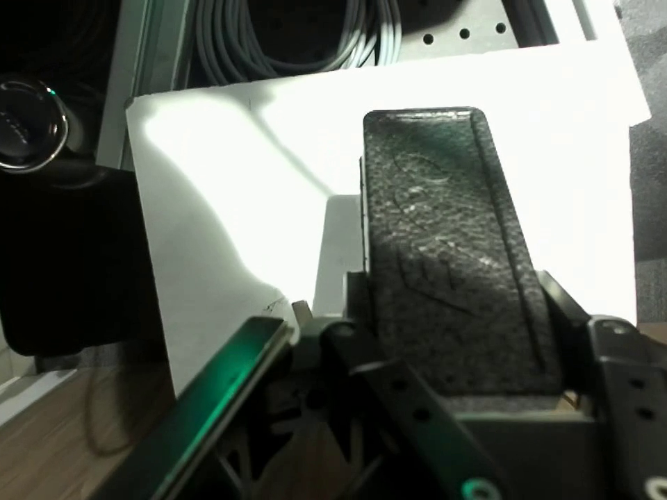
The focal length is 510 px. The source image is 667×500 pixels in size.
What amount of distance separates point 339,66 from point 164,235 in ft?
0.522

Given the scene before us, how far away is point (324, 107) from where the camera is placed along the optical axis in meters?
0.316

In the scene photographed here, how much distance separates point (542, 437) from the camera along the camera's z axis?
8.8 centimetres

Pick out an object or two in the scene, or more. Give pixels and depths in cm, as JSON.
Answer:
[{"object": "dark grey felt eraser", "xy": [431, 187], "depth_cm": 16.5}, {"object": "dark cylinder", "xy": [19, 125], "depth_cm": 29.4}]

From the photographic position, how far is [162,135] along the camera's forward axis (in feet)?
1.028

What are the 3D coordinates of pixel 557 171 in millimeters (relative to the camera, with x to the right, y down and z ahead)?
(143, -50, 318)

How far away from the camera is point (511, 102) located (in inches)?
12.47

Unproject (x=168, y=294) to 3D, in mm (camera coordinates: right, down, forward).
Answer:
(-103, 28, 327)

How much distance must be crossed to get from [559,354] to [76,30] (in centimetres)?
35.2

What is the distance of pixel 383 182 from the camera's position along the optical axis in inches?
6.56

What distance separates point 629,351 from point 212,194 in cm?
25.9

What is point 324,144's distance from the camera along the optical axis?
31.8 centimetres

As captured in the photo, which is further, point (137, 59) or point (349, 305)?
point (137, 59)

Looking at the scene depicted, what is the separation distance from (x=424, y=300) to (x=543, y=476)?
65 millimetres

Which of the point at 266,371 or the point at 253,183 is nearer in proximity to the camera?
the point at 266,371

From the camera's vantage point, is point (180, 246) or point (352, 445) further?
point (180, 246)

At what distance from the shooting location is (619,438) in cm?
7.7

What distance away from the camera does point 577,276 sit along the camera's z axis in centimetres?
31.9
